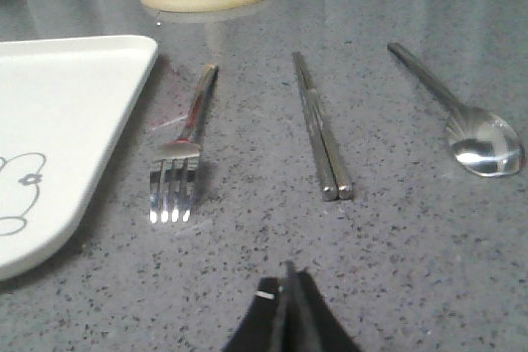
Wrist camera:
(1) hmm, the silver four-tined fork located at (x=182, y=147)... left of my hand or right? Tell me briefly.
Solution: Going by the photo, left.
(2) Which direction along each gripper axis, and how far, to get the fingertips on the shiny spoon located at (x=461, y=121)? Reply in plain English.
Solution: To get to the shiny spoon located at (x=461, y=121): 99 millimeters to the right, 3 millimeters up and 177 millimeters forward.
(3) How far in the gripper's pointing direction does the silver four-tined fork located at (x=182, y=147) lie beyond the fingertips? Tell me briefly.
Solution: 139 millimeters forward.
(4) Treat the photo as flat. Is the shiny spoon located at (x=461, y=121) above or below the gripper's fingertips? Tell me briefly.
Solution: In the photo, the shiny spoon located at (x=461, y=121) is above the gripper's fingertips.
